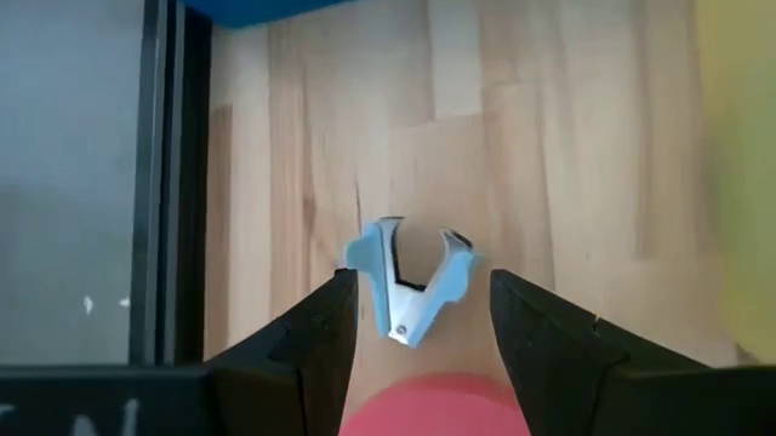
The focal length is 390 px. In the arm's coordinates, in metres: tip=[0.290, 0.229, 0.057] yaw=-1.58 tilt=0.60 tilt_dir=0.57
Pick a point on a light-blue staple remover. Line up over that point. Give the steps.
Light-blue staple remover: at (408, 308)
Going straight down, the gripper lands at: (459, 286)
Error right in the picture ≈ -0.023 m
Error up in the picture ≈ -0.009 m
Picture right, in the arm's axes = (cos(yaw), sin(yaw)) = (cos(-1.58), sin(-1.58)) = (-0.009, -1.000)
Picture up, in the arm's axes = (-sin(yaw), cos(yaw)) = (1.000, -0.009)
Move = error right × picture right + error up × picture up = -0.023 × (-0.009, -1.000) + (-0.009) × (1.000, -0.009) = (-0.009, 0.023) m
Goal = tip + move = (0.290, 0.229) + (-0.009, 0.023) = (0.281, 0.252) m
Distance to move = √((-0.009)² + 0.023²) = 0.025 m
Lined up already (within 0.02 m)? 0.025 ≥ 0.02, so no
